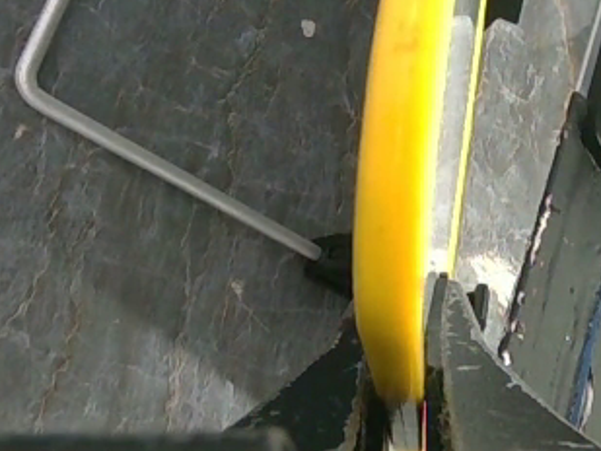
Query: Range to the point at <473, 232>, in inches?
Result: 12.5 in
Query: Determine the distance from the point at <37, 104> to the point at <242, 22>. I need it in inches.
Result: 3.0 in
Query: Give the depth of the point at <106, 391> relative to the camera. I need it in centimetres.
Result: 20.0 cm
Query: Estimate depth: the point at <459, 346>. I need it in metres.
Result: 0.107 m
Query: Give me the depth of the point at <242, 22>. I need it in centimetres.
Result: 25.0 cm
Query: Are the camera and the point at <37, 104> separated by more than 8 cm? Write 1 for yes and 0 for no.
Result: 1
